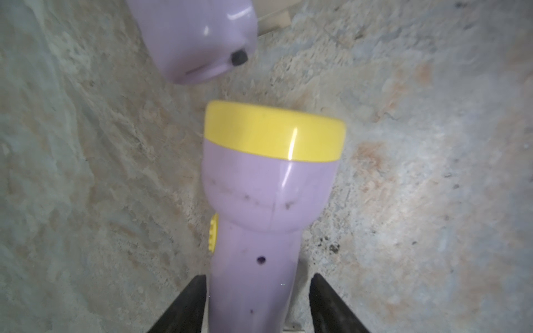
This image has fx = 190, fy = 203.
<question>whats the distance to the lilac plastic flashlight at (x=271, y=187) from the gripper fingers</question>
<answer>Roughly 63 millimeters</answer>
